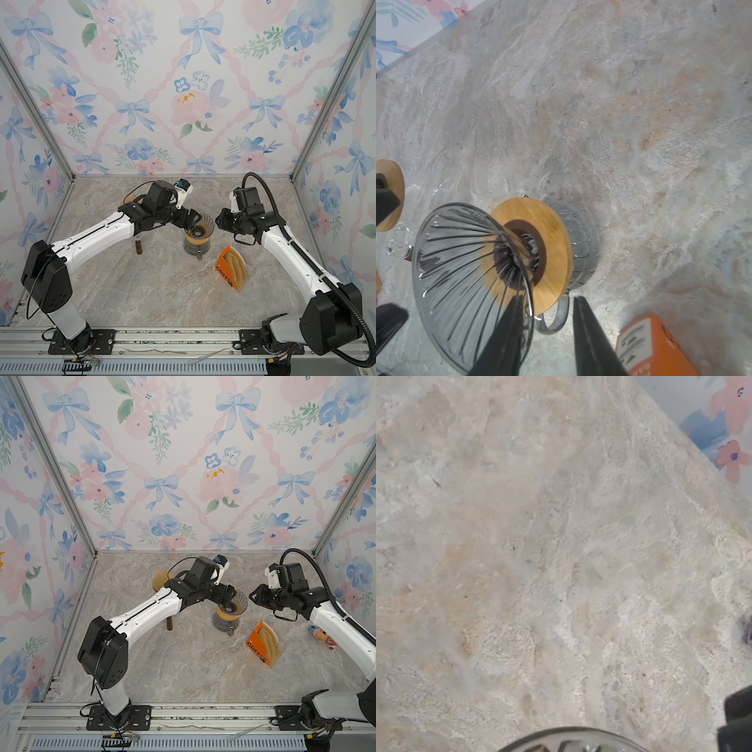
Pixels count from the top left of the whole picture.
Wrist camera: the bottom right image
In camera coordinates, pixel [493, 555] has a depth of 0.386 m.
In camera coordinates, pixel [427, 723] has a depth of 0.289 m.
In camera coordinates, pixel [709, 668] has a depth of 0.420 m.
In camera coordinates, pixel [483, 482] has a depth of 0.423 m.
